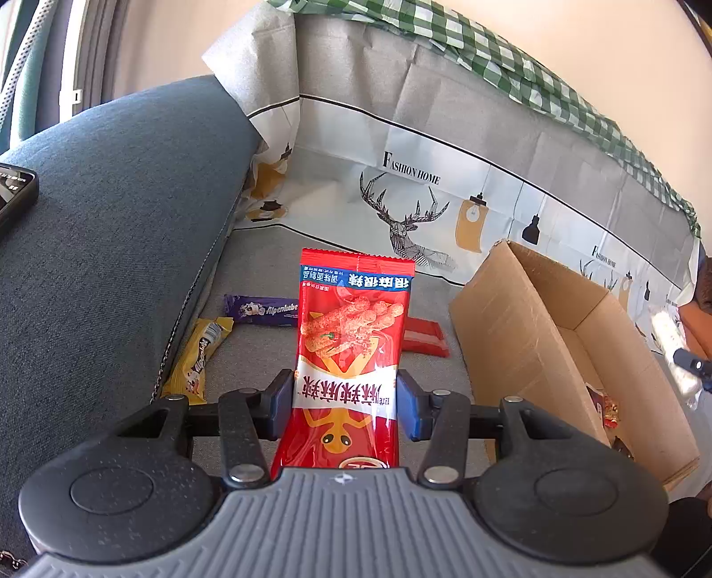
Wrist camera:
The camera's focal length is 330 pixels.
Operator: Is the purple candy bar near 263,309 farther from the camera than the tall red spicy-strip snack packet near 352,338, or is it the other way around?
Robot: purple candy bar
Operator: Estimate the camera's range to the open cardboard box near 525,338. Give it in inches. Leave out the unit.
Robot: 11.5
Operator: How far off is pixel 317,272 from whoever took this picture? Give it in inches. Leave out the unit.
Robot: 6.4
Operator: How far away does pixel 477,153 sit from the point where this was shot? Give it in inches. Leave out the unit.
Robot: 22.2
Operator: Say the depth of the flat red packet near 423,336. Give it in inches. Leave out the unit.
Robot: 15.0
